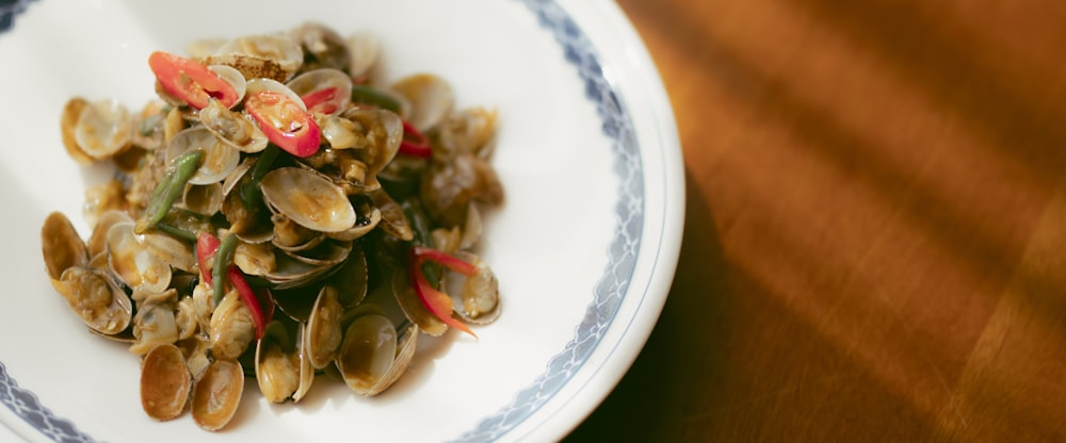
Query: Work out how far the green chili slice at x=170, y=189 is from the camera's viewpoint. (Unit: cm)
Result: Somewhere near 43.6 cm.
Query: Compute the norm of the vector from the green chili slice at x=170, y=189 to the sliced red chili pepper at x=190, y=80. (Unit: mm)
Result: Roughly 41 mm in a straight line.
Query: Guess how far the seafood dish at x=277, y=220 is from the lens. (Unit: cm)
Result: It's roughly 42.4 cm from the lens.
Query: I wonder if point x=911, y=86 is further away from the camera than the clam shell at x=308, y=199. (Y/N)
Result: Y.
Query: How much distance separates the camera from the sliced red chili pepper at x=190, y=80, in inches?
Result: Estimated at 17.4 in.
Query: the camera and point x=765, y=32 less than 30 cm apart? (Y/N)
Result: N.
